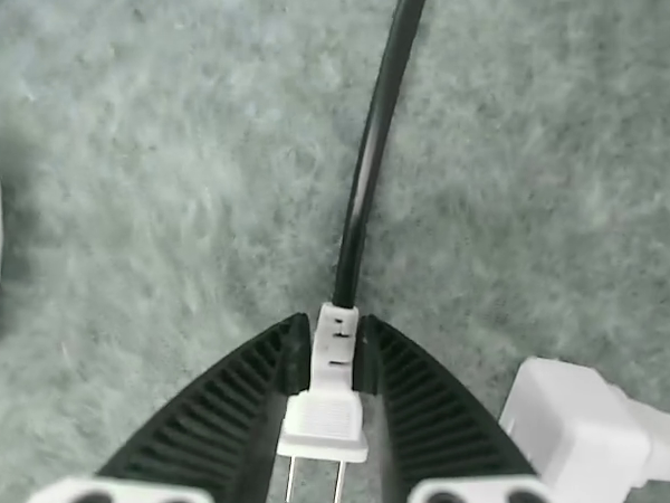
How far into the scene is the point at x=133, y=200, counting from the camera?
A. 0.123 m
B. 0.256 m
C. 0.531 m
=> A
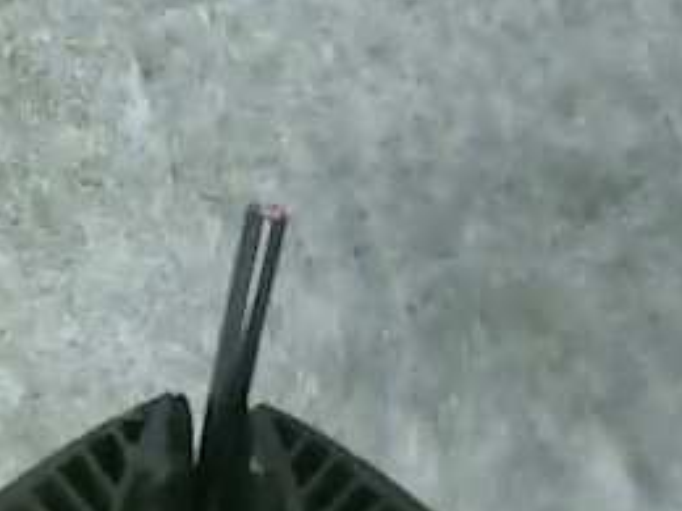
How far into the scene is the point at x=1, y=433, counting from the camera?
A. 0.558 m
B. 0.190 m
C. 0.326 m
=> B
